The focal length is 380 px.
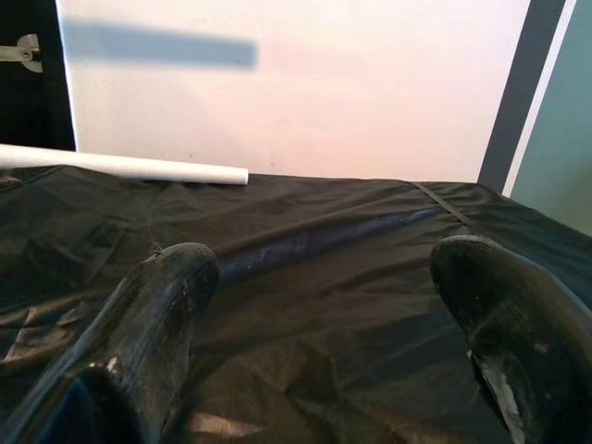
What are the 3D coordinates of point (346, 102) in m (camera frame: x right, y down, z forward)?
(0.090, -0.210, 0.687)

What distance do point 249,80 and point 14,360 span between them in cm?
55.7

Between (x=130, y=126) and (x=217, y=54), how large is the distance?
0.642 ft

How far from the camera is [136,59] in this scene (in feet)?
2.035

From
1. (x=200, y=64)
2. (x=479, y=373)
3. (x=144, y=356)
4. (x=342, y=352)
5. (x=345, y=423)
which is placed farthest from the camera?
(x=200, y=64)

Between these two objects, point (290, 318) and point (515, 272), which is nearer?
point (515, 272)

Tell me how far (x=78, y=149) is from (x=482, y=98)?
29.84 inches

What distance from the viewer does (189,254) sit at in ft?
0.280

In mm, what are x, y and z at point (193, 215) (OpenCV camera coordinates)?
(-119, -2, 431)

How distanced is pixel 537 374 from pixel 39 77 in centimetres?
84.8

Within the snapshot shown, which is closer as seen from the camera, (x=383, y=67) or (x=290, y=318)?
(x=290, y=318)

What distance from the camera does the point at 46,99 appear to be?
0.626 meters

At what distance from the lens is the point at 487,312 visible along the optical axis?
7.7 centimetres

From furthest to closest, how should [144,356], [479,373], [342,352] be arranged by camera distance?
[342,352]
[479,373]
[144,356]

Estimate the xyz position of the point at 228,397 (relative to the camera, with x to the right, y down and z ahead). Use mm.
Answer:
(-35, 90, 187)

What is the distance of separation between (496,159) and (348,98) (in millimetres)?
351

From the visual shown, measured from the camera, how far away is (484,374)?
7.9cm

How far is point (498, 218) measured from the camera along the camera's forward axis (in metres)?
0.510

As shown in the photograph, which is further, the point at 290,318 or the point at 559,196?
the point at 559,196

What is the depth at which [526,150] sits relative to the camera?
0.799m

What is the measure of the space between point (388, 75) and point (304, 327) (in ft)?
1.890

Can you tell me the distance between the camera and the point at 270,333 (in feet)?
0.769

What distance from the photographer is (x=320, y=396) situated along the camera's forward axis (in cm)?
18.9
